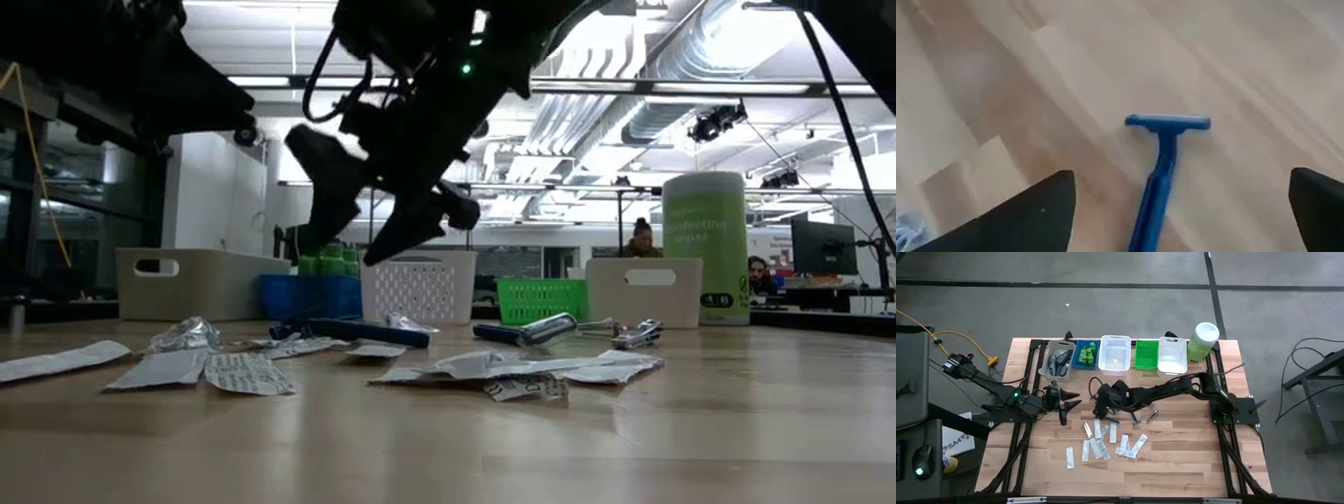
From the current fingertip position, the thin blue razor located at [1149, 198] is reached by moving 1.2 cm left, 3.7 cm down and 4.9 cm forward.
